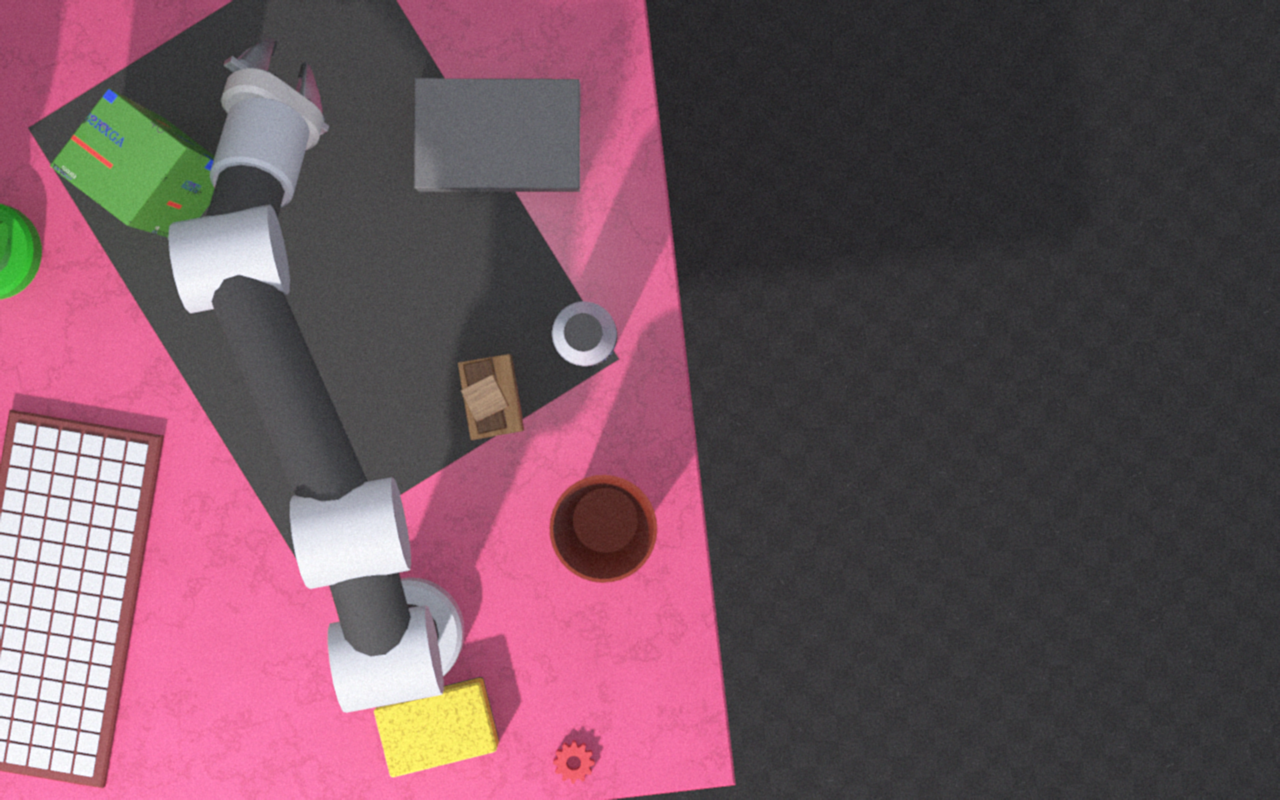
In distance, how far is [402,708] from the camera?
5.983 feet

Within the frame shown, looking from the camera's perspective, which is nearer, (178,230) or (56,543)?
(178,230)

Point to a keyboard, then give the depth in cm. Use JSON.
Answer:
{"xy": [68, 588], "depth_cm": 184.4}

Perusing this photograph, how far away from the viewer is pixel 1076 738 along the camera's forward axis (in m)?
2.486

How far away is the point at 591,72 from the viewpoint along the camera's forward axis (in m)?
1.856

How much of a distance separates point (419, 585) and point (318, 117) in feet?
1.291

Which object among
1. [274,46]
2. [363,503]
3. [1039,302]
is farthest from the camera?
[1039,302]

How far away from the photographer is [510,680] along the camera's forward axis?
186.2 centimetres

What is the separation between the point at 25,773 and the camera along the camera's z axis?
184.9cm

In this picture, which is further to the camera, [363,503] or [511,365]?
[511,365]

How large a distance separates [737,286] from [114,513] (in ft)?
2.851

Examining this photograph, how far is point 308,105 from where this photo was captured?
5.701 feet

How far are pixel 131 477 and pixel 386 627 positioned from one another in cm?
33.4

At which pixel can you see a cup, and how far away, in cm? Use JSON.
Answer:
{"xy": [603, 528], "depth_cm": 185.7}

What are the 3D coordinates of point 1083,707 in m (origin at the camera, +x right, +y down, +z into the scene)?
(0.501, 0.347, 2.486)

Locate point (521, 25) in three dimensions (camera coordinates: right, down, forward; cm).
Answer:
(-10.0, -31.6, 185.6)

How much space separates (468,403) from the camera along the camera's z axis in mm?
1775

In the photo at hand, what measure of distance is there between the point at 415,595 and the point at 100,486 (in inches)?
11.05

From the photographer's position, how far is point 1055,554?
2484mm
